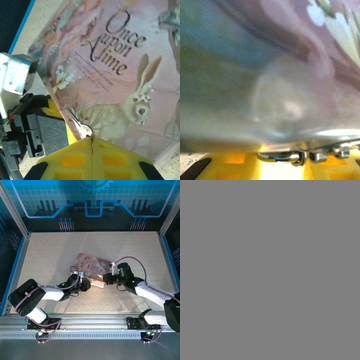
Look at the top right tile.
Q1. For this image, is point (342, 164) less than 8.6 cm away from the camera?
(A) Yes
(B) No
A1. A

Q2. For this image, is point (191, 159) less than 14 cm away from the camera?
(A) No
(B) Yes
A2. B

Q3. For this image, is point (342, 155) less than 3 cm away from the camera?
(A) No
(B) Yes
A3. A

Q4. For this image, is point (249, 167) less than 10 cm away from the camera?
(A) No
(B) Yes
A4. B

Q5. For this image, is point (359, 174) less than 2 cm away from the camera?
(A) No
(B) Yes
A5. A

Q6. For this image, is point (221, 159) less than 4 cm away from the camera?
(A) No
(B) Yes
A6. A

